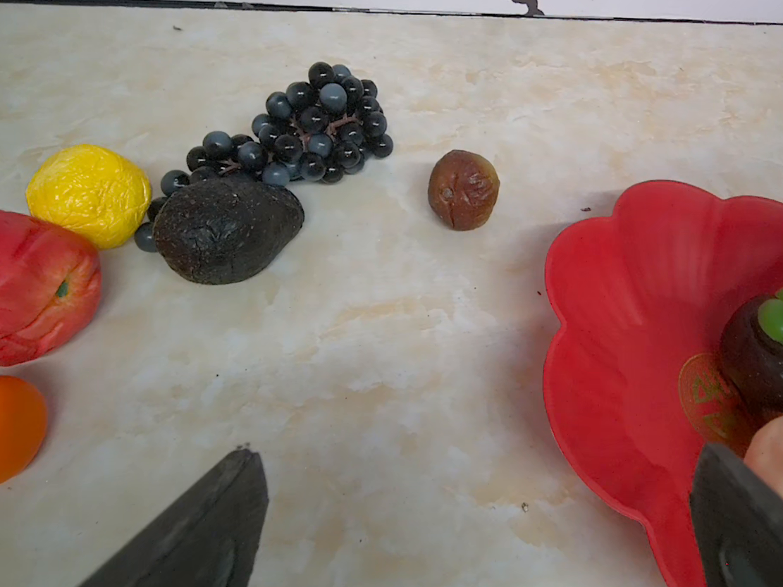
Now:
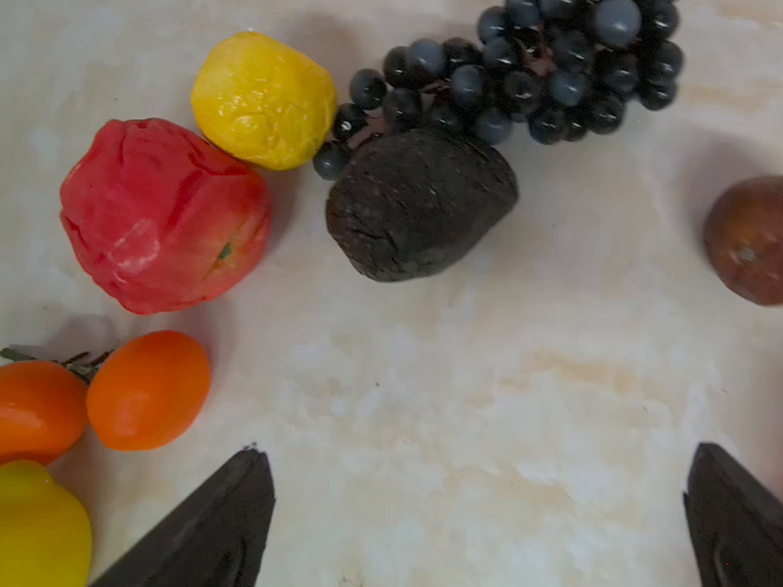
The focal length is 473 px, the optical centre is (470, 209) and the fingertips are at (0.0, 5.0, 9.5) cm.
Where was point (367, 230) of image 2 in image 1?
[189, 226]
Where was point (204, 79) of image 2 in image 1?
[39, 176]
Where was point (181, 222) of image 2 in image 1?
[28, 251]
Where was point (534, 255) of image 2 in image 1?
[327, 255]
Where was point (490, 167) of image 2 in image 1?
[278, 191]
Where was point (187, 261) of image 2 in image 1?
[31, 286]
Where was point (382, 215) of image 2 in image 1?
[199, 214]
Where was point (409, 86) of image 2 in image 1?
[209, 165]
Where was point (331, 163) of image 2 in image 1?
[152, 233]
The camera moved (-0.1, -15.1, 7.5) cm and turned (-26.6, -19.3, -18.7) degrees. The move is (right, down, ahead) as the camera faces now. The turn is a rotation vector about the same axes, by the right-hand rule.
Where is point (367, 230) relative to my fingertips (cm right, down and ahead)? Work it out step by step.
In image 1: (189, 226)
Lens distortion: small
With the camera's turn undone = (189, 226) rotated by (26.6, 19.3, 18.7) degrees = (398, -62)
Disparity in y = -62 - 230 = -292 px
Pixels from centre = -62 - 209 = -271 px
Depth = (focal length · move down - pixels from centre · move ahead) / disparity = (473 · (-15.1) - (-271) · 7.5) / (-292) = (-7142.3 - (-2032.5)) / (-292) = -5109.8 / (-292) = 17.5 cm
Right of the camera = (x - centre x) · depth / focal length = (367 - 470) · 17.5 / 473 = -3.8 cm
Down from the camera = (y - centre y) · depth / focal length = (230 - 209) · 17.5 / 473 = 0.8 cm
Offset = (right, down, depth) - fingertips = (-3.8, 0.8, 17.5) - (0.0, 5.0, 9.5) = (-3.8, -4.2, 8.0) cm
If I closed now, would that point be between the fingertips? no
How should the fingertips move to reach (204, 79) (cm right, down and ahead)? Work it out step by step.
In image 1: (39, 176)
Lens distortion: small
With the camera's turn undone = (39, 176) rotated by (26.6, 19.3, 18.7) degrees = (280, -152)
Disparity in y = -152 - 79 = -231 px
Pixels from centre = -152 - 209 = -361 px
Depth = (focal length · move down - pixels from centre · move ahead) / disparity = (473 · (-15.1) - (-361) · 7.5) / (-231) = (-7142.3 - (-2707.5)) / (-231) = -4434.8 / (-231) = 19.2 cm
Right of the camera ≈ -10.9 cm
Down from the camera ≈ -4.9 cm
Offset = (right, down, depth) - fingertips = (-10.9, -4.9, 19.2) - (0.0, 5.0, 9.5) = (-10.9, -9.9, 9.7) cm
If I closed now, would that point be between the fingertips? no
